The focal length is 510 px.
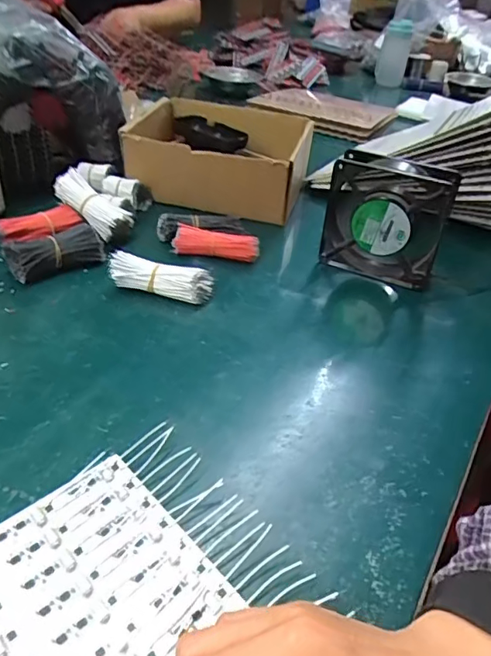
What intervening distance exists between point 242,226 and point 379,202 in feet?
0.56

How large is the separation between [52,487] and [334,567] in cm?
18.2

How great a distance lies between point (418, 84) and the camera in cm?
153.4

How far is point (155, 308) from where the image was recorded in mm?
499

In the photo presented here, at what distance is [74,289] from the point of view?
50.9 cm

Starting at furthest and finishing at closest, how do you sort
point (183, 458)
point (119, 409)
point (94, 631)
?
1. point (119, 409)
2. point (183, 458)
3. point (94, 631)

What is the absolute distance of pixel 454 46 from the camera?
5.517ft

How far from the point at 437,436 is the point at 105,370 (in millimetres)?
266

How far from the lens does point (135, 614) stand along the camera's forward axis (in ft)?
0.88

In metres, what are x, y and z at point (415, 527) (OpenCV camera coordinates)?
(0.107, 0.125, 0.319)

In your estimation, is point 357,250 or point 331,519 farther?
point 357,250

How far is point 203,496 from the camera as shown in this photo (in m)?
0.33

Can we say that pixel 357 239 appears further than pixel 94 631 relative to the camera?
Yes

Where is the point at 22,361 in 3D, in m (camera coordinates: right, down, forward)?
(-0.184, 0.028, 0.420)

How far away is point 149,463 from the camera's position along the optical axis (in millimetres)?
343

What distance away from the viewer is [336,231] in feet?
1.87

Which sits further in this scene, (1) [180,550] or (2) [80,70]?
(2) [80,70]

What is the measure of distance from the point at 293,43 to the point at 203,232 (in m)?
1.26

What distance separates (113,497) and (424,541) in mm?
194

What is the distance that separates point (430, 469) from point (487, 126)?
1.382ft

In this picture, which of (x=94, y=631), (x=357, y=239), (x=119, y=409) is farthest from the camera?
(x=357, y=239)

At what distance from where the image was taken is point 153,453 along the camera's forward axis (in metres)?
0.35

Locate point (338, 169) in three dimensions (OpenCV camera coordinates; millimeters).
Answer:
(94, -160, 515)
